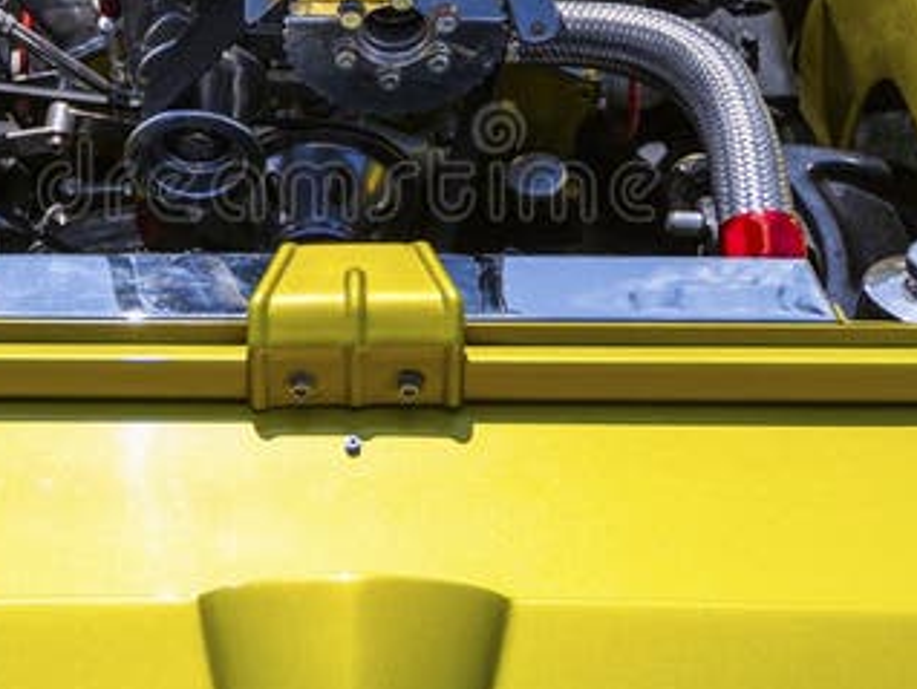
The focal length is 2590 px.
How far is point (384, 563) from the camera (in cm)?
175.9
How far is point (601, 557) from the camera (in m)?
1.780
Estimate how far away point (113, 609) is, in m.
1.750
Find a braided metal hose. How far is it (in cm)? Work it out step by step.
Location: (690, 90)
Endpoints: (557, 1), (788, 183)
Size in the image = √((788 - 557)² + (183 - 1)²) = 294 px
True size ≈ 24.7 cm
Depth = focal length × true size / size in the image = 2590 × 24.7 / 294 = 217.6 cm
